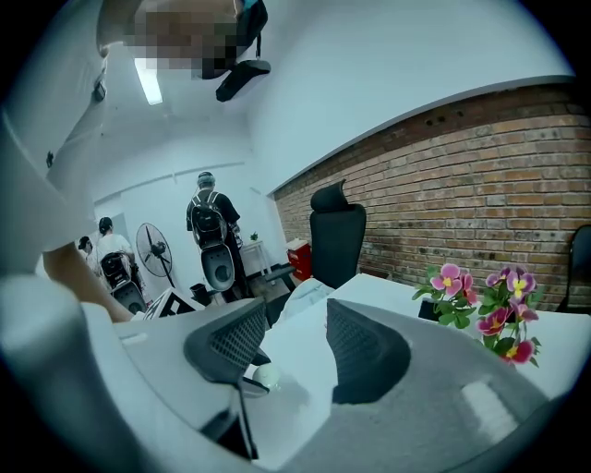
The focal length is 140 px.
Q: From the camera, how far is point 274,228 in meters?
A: 2.53m
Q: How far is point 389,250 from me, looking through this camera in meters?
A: 0.95m
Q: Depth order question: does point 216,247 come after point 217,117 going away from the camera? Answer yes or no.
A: no
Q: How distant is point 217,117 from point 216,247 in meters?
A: 2.41m
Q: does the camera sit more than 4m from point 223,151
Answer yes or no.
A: no
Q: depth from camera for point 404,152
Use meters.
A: 0.65m
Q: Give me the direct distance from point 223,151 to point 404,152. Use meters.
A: 2.54m
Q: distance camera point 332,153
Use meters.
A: 1.03m
